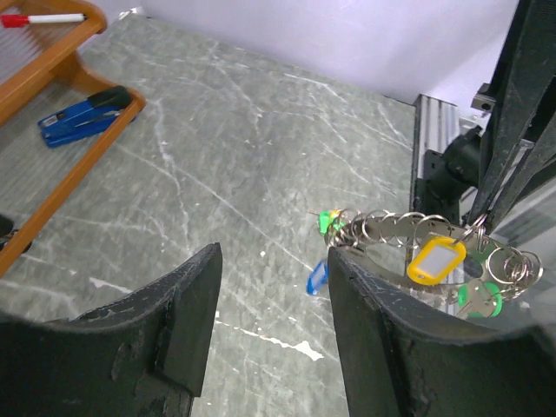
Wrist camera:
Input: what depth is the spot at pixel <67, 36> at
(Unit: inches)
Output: That's 18.2 in.
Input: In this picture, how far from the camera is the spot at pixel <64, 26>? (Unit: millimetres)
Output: I'd estimate 492 mm.
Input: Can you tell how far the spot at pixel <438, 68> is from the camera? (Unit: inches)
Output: Maybe 29.6 in.
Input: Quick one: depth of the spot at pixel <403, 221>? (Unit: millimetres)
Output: Its depth is about 213 mm.
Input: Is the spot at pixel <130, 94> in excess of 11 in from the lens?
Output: yep
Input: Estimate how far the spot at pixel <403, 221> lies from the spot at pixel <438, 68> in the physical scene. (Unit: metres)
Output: 0.688 m or so.
